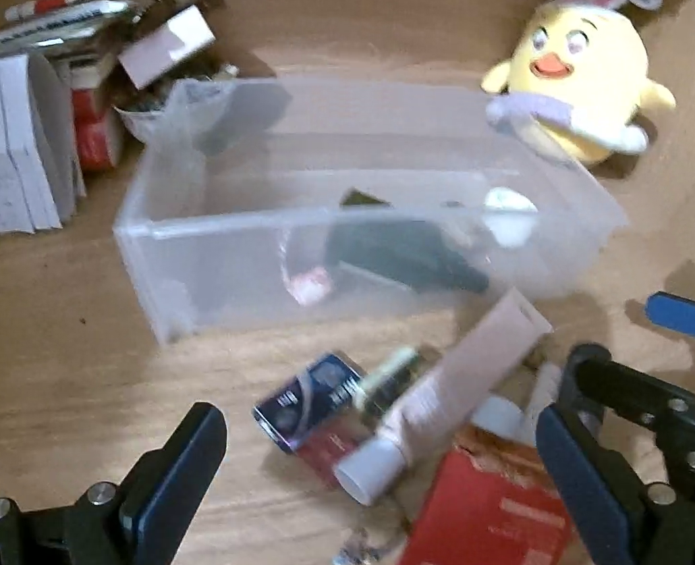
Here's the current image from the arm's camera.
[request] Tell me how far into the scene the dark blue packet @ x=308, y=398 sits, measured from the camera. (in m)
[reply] 0.181
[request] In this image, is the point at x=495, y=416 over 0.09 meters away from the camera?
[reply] yes
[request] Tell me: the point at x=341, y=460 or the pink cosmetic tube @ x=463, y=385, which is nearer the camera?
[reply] point at x=341, y=460
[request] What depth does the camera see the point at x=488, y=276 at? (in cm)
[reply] 21.8
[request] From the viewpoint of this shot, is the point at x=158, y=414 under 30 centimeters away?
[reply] yes
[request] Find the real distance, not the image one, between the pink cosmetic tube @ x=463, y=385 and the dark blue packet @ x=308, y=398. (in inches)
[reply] 2.8
